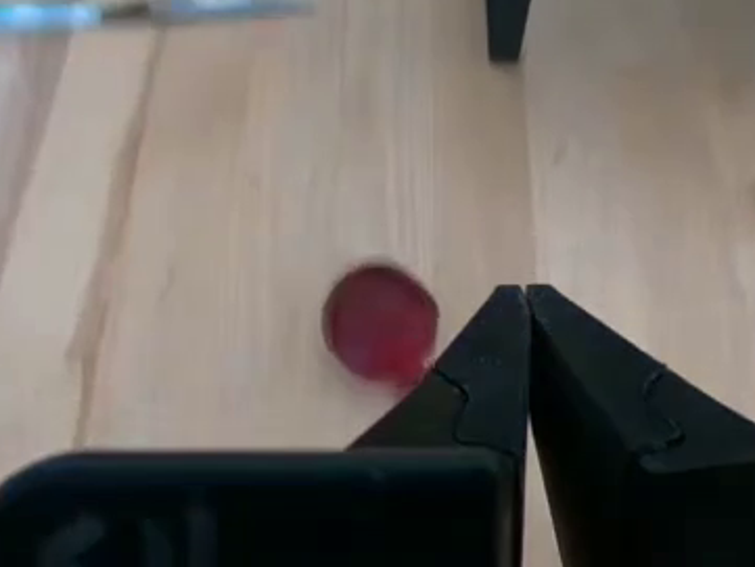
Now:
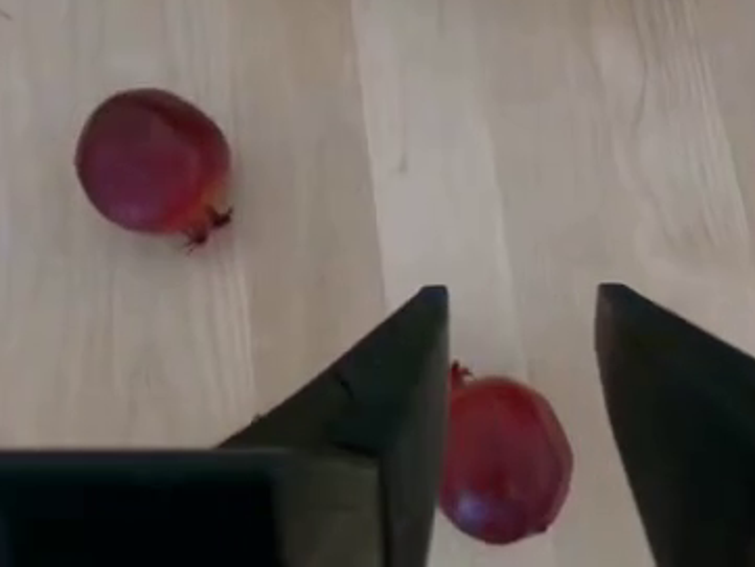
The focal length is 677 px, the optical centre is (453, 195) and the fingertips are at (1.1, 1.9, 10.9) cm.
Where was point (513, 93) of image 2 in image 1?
[665, 287]
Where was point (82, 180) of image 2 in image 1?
[326, 327]
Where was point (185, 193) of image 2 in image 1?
[405, 350]
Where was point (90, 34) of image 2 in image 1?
[323, 207]
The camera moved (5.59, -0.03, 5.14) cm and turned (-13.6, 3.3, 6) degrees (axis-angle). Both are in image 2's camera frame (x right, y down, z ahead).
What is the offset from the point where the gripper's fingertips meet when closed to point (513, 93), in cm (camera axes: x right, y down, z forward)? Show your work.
Same point in image 1: (665, 287)
Lens distortion: small
Corrected for the turn = (665, 287) rotated by (13.6, -3.3, -6) degrees = (623, 105)
Parallax in x = 623 - 513 = 110 px
Pixels from centre = 623 - 453 = 170 px
Depth = (focal length × move right - pixels from centre × move ahead) / parallax = (677 × 5.59 - 170 × 5.14) / 110 = (3784.43 - 873.8) / 110 = 2910.63 / 110 = 26.5 cm
Right of the camera = (x - centre x) × depth / focal length = (513 - 453) × 26.5 / 677 = 2.3 cm
Down from the camera = (y - centre y) × depth / focal length = (93 - 195) × 26.5 / 677 = -4.0 cm
From the fingertips = (right, down, depth) - fingertips = (2.3, -4.0, 26.5) - (1.1, 1.9, 10.9) = (1.2, -5.9, 15.6) cm
Would closing now pinch that exact spot? no
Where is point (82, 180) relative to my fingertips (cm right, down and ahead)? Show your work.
Same point in image 1: (326, 327)
Lens distortion: small
Corrected for the turn = (326, 327) rotated by (13.6, -3.3, -6) degrees = (294, 180)
Parallax in x = 294 - 82 = 212 px
Pixels from centre = 294 - 453 = -159 px
Depth = (focal length × move right - pixels from centre × move ahead) / parallax = (677 × 5.59 - (-159) × 5.14) / 212 = (3784.43 - (-817.26)) / 212 = 4601.69 / 212 = 21.7 cm
Right of the camera = (x - centre x) × depth / focal length = (82 - 453) × 21.7 / 677 = -11.9 cm
Down from the camera = (y - centre y) × depth / focal length = (180 - 195) × 21.7 / 677 = -0.5 cm
From the fingertips = (right, down, depth) - fingertips = (-11.9, -0.5, 21.7) - (1.1, 1.9, 10.9) = (-13.0, -2.4, 10.8) cm
Would closing now pinch that exact spot? no
